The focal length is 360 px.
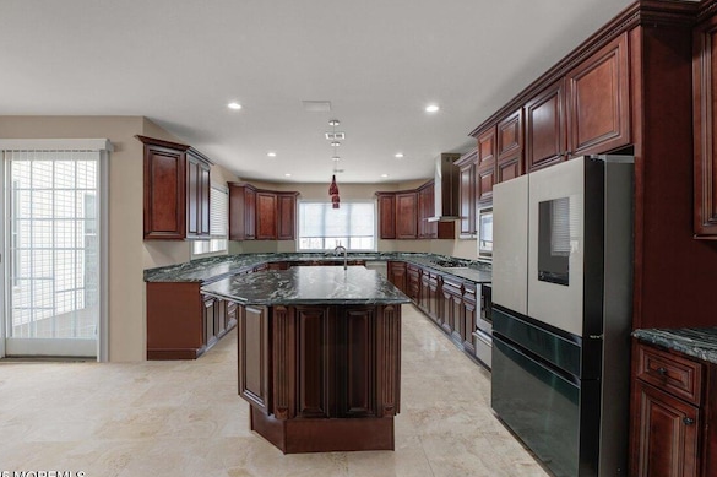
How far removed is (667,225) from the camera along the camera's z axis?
1.77m

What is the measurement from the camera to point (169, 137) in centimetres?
440

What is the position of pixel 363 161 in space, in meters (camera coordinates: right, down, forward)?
(0.08, -1.26, 5.88)

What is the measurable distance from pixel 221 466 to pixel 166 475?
0.29 m

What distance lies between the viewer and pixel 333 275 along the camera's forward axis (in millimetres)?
3394

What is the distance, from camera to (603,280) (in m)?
1.76

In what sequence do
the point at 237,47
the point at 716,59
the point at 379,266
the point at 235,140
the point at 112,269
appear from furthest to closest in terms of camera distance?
the point at 379,266
the point at 235,140
the point at 112,269
the point at 237,47
the point at 716,59

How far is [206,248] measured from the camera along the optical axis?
19.9 feet

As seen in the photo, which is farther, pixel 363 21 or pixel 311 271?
pixel 311 271

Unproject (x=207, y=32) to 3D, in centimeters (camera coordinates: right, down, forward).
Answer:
(-94, -128, 222)

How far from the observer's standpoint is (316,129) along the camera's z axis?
4151 millimetres

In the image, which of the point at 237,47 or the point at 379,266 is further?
the point at 379,266

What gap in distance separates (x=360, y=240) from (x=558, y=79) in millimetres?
6107

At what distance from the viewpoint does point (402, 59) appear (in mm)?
2553

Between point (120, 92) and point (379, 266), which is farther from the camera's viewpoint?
point (379, 266)

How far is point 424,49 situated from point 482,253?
2284 millimetres

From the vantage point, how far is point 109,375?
3430 millimetres

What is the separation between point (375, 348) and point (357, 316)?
0.75 ft

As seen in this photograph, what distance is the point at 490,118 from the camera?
11.3 ft

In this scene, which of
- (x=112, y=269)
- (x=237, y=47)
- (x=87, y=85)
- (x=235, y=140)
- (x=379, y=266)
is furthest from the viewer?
(x=379, y=266)

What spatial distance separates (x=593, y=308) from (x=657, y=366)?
342mm

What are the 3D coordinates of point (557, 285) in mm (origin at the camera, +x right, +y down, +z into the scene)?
(1067, 251, 1941)

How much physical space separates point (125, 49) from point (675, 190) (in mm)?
3370
